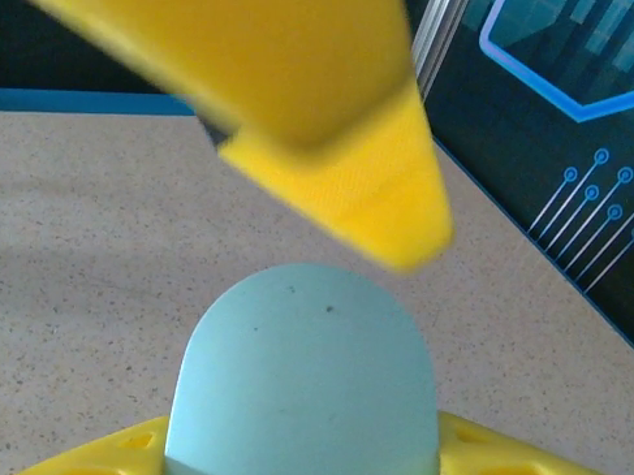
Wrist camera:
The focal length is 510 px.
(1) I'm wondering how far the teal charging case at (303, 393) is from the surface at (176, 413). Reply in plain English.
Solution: I get 19 mm.
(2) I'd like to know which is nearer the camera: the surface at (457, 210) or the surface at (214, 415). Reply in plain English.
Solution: It looks like the surface at (214, 415) is nearer.
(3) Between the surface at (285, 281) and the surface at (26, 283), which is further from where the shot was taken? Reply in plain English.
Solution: Farther: the surface at (26, 283)
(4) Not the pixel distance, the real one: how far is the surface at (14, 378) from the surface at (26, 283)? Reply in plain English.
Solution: My estimate is 93 mm.
